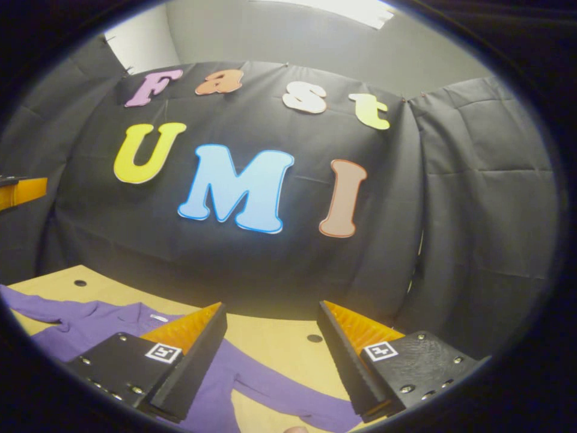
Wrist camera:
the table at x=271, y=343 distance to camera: 16.7 inches
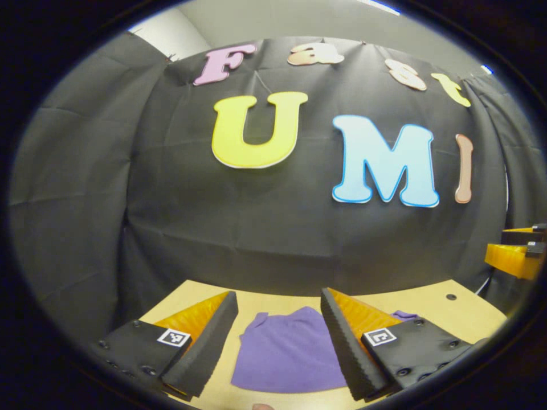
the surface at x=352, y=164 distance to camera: 19.7 inches
